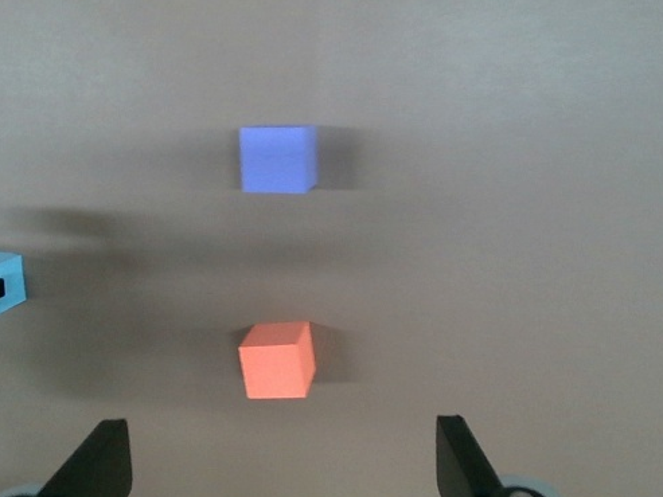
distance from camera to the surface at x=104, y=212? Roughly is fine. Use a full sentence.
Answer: In camera coordinates, the surface at x=104, y=212 has a depth of 58 cm.
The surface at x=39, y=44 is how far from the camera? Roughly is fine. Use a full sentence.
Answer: The estimated depth of the surface at x=39, y=44 from the camera is 54 cm.
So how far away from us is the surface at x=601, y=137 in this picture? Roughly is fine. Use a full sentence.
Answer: Along the camera's viewing axis, the surface at x=601, y=137 is 48 cm out.
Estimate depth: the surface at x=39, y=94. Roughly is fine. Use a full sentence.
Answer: From the lens, the surface at x=39, y=94 is about 55 cm away.
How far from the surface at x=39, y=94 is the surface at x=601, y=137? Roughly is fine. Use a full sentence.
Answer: Measured in 3D, the distance from the surface at x=601, y=137 to the surface at x=39, y=94 is 58 cm.
